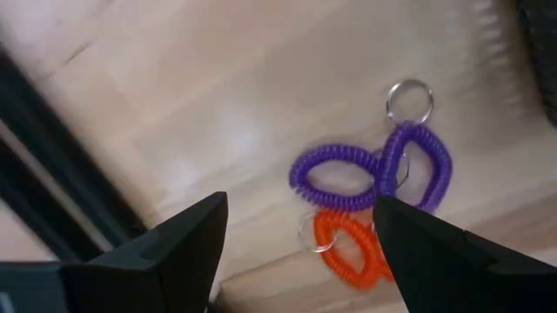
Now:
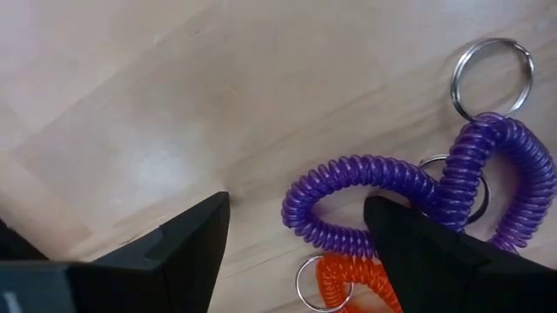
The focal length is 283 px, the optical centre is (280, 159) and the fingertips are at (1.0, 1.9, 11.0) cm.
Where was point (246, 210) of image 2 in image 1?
[267, 177]
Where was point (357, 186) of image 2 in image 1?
[333, 160]
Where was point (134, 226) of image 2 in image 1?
[195, 191]
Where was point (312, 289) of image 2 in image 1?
[310, 234]
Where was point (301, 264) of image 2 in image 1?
[301, 214]
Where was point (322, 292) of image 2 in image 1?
[314, 233]
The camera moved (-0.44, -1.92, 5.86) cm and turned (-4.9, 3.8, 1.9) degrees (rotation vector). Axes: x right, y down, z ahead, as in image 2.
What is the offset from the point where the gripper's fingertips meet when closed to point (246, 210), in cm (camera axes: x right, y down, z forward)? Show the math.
Same point in image 1: (267, 177)
Lens distortion: small
Corrected for the turn = (267, 177) rotated by (4.9, -3.8, -1.9) degrees = (248, 154)
Shift in y = 154 - 210 = -56 px
Pixels from centre = 154 - 159 = -5 px
Depth = (focal length × move down - pixels from centre × move ahead) / shift = (283 × (-1.92) - (-5) × 5.86) / (-56) = (-543.36 - (-29.3)) / (-56) = -514.06 / (-56) = 9.2 cm
Right of the camera = (x - centre x) × depth / focal length = (246 - 280) × 9.2 / 283 = -1.1 cm
Down from the camera = (y - centre y) × depth / focal length = (210 - 159) × 9.2 / 283 = 1.7 cm
From the fingertips = (right, down, depth) - fingertips = (-1.1, 1.7, 9.2) - (1.0, 1.9, 11.0) = (-2.1, -0.2, -1.8) cm
Between the fingers? maybe
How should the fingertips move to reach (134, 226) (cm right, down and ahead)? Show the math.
Same point in image 1: (195, 191)
Lens distortion: small
Corrected for the turn = (195, 191) rotated by (4.9, -3.8, -1.9) degrees = (175, 170)
Shift in y = 170 - 226 = -56 px
Pixels from centre = 170 - 159 = 11 px
Depth = (focal length × move down - pixels from centre × move ahead) / shift = (283 × (-1.92) - 11 × 5.86) / (-56) = (-543.36 - 64.46) / (-56) = -607.82 / (-56) = 10.9 cm
Right of the camera = (x - centre x) × depth / focal length = (134 - 280) × 10.9 / 283 = -5.6 cm
Down from the camera = (y - centre y) × depth / focal length = (226 - 159) × 10.9 / 283 = 2.6 cm
From the fingertips = (right, down, depth) - fingertips = (-5.6, 2.6, 10.9) - (1.0, 1.9, 11.0) = (-6.6, 0.7, -0.1) cm
Between the fingers? no
